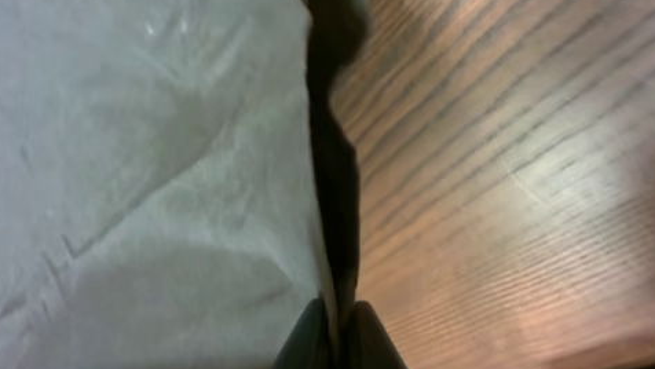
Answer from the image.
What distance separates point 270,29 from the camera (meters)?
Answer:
0.188 m
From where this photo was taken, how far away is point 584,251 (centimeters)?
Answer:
20.1 cm
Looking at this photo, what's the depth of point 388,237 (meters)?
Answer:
0.237 m
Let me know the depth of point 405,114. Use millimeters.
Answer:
192 mm
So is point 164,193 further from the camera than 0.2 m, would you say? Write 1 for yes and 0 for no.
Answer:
1
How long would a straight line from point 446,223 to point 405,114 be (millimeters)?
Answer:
61 mm
